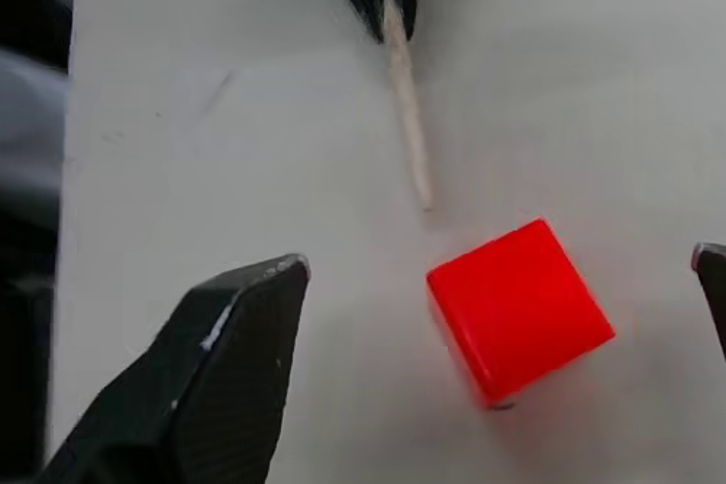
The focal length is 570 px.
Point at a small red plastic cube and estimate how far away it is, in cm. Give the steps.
Pixel: (520, 310)
Edge pixels: (487, 244), (551, 371)
Size in the image = sqrt((551 - 487)**2 + (371 - 244)**2) = 142 px
True size ~ 2.8 cm
Depth = focal length * true size / size in the image = 570 * 2.8 / 142 = 11.2 cm
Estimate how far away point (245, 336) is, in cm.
7.2
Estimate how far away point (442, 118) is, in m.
0.156
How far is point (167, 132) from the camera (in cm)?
15.5
